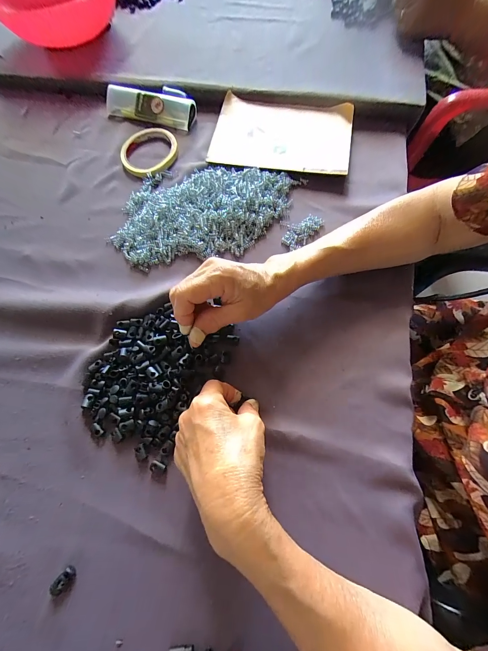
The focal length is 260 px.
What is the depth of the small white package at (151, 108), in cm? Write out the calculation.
Edge pixels: (106, 95), (197, 113)
True size ≈ 15.5 cm
Size in pixels = √((197 - 106)² + (113 - 95)²) = 93 px
Depth = focal length · true size / size in pixels = 260 · 15.5 / 93 = 43.3 cm
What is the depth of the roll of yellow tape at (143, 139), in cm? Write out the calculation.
Edge pixels: (119, 153), (177, 153)
True size ≈ 9.1 cm
Size in pixels = 177 - 119 = 58 px
Depth = focal length · true size / size in pixels = 260 · 9.1 / 58 = 40.8 cm
